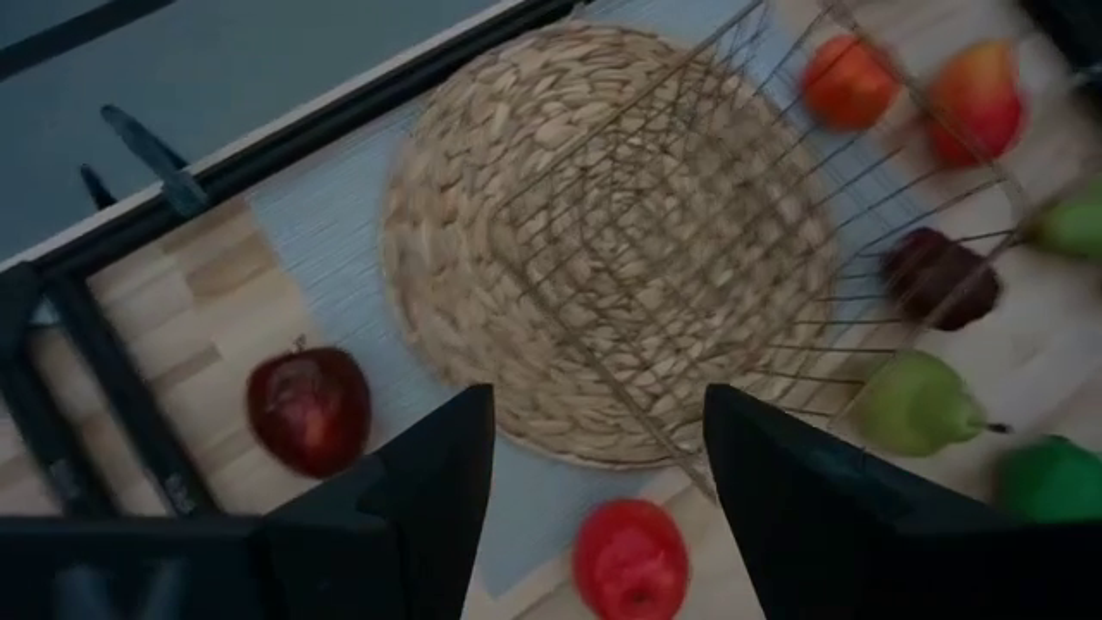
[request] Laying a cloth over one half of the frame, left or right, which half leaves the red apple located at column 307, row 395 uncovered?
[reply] Right
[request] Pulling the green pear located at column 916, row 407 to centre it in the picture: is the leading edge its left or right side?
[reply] Left
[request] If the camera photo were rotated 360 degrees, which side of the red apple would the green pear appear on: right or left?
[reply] Right
